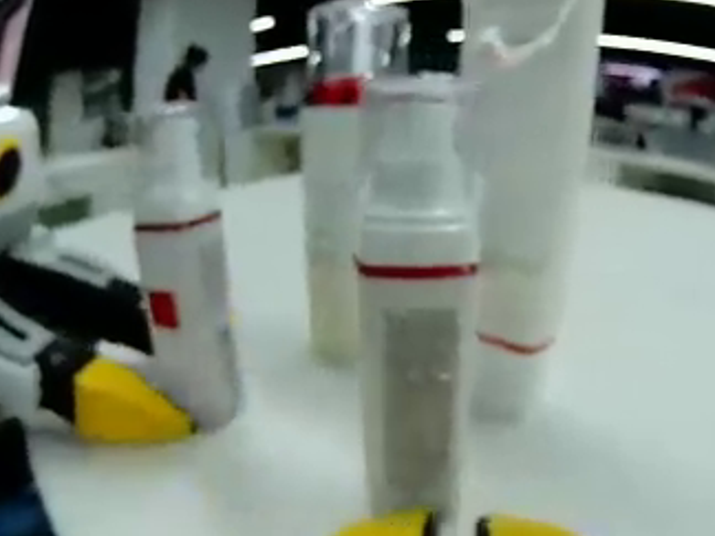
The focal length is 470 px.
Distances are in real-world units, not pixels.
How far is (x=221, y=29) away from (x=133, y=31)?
3.447 ft

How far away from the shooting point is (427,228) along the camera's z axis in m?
0.091

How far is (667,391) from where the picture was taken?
180 millimetres

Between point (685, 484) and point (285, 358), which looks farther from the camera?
point (285, 358)

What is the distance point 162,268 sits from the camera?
0.155 metres

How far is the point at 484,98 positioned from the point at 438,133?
0.246 ft

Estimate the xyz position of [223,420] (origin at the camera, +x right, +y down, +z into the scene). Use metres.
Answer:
(-0.056, 0.059, 0.179)

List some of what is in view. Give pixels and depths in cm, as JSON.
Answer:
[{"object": "slimmer white pump bottle", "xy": [418, 312], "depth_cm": 9.7}]

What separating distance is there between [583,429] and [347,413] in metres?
0.097

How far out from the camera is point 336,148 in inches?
7.53

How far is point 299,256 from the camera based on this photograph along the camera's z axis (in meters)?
0.390

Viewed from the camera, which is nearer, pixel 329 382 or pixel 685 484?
pixel 685 484

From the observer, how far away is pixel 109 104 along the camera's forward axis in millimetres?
4275

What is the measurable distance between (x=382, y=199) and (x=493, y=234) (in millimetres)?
76

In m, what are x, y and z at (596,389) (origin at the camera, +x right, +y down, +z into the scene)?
(0.108, 0.055, 0.189)

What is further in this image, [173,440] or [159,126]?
[173,440]

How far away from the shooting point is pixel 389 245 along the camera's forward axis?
94mm

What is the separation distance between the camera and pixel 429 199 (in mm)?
92
